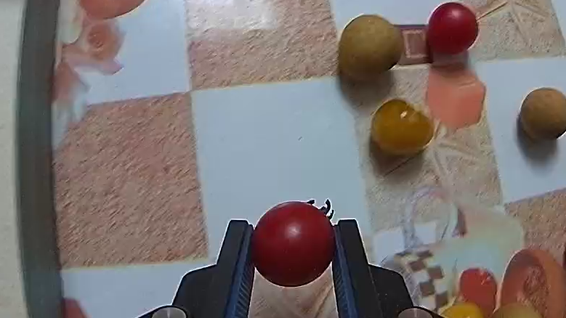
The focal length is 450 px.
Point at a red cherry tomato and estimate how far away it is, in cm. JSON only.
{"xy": [295, 233], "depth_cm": 11.2}
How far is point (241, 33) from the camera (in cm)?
18.6
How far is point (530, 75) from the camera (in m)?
0.199
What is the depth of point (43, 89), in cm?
16.0
